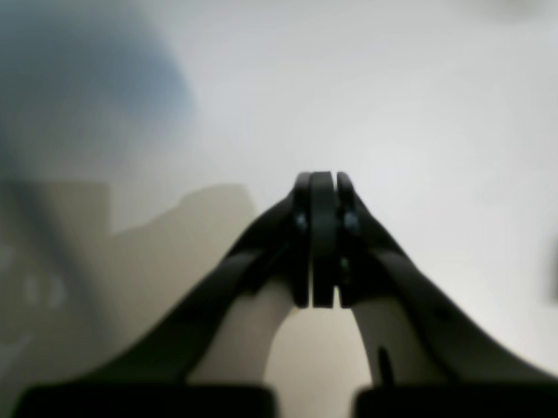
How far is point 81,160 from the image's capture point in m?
0.18

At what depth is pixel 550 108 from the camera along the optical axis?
181mm

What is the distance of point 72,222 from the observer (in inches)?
7.27

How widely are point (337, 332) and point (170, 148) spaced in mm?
142

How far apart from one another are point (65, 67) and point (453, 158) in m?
0.23

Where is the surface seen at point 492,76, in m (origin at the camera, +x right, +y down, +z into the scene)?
(0.133, -0.083, 0.181)

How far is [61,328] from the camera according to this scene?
187 millimetres

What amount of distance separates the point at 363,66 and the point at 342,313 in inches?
5.76

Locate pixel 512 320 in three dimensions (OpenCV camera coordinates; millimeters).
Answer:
(151, 73, 185)

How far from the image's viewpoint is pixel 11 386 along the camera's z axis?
7.43 inches

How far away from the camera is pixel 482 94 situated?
18.2cm

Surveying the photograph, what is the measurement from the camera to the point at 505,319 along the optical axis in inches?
7.29

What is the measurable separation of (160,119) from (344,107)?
10.3cm

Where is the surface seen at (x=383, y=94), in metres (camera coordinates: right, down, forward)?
(0.062, -0.068, 0.181)

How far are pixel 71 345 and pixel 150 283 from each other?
0.05m

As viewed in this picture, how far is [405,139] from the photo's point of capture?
0.18 meters

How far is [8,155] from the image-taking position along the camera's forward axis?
0.18 meters

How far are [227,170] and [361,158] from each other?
78 millimetres
